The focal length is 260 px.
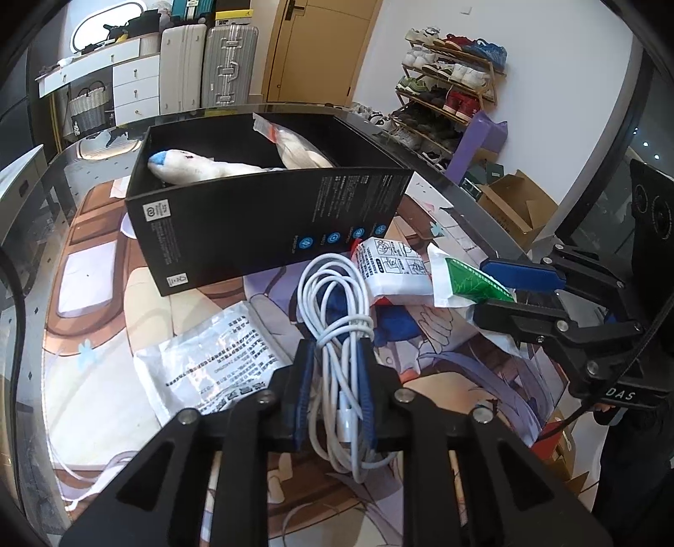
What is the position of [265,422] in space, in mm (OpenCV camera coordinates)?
(-22, 44, 69)

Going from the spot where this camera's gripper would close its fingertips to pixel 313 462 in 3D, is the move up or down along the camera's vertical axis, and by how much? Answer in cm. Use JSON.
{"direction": "down", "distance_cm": 5.4}

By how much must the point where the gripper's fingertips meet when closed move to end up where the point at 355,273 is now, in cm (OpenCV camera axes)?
(1.1, -3.8, 1.2)

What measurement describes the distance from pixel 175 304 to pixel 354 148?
0.186m

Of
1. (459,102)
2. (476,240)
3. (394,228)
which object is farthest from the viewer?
(459,102)

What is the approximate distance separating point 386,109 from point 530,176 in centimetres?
138.2

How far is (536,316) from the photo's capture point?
0.327 feet

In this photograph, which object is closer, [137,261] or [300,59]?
[137,261]

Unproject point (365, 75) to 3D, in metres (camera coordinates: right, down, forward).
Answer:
(0.290, -1.977, 1.916)

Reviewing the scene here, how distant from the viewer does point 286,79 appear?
1775 millimetres

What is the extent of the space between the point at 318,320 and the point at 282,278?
1.88 inches

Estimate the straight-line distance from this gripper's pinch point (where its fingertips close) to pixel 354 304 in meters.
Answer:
0.024

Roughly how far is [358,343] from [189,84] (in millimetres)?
1902

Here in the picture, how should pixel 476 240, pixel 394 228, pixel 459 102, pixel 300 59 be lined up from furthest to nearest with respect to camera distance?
pixel 300 59
pixel 459 102
pixel 476 240
pixel 394 228

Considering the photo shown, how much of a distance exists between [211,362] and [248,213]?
81mm

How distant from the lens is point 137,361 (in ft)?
0.355

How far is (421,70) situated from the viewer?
3.851 ft

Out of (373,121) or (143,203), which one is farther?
(373,121)

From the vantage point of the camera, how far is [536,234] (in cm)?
105.5

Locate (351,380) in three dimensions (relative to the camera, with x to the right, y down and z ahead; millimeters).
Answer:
(7, 44, 106)

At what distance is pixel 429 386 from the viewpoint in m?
0.143

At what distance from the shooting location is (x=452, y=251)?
241 millimetres

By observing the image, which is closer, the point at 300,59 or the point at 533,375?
the point at 533,375

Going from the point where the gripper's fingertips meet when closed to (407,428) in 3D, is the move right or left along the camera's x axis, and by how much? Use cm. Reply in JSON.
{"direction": "right", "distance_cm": 2.2}

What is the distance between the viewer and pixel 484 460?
47 mm

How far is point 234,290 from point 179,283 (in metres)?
0.036

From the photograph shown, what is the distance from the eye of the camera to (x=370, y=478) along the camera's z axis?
0.102m
